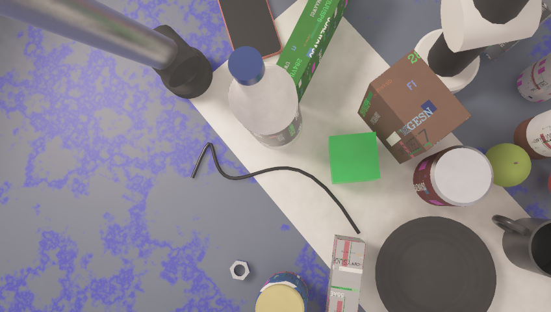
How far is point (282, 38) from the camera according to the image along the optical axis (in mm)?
691

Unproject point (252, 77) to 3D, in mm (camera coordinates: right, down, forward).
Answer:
(-19, -67, 378)

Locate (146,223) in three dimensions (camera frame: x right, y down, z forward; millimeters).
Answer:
(-196, 103, 682)

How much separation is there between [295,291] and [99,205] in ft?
1.118

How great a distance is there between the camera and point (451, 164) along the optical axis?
1.772 feet

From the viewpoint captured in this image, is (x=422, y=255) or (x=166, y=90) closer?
(x=422, y=255)

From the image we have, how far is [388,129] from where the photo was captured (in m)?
0.574

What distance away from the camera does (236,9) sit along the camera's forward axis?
2.280ft

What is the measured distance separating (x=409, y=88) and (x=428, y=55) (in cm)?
15.9

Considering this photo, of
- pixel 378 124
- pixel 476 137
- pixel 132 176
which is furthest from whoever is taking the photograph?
pixel 132 176

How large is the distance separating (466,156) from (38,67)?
0.658 meters

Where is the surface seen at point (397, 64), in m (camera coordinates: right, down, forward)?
(0.136, -0.103, 0.502)

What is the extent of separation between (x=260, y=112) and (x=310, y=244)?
0.268 meters

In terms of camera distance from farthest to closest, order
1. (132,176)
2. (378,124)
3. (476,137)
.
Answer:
(132,176) > (476,137) > (378,124)

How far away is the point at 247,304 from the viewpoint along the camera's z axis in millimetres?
654

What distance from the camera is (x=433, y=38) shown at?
2.081ft

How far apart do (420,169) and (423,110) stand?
5.40 inches

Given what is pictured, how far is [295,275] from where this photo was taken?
0.631 meters

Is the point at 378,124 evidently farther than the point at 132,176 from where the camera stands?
No

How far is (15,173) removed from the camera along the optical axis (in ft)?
2.331

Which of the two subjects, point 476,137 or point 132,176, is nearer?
point 476,137

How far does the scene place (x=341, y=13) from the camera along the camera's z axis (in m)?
0.660

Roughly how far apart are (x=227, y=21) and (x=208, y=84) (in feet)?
0.337
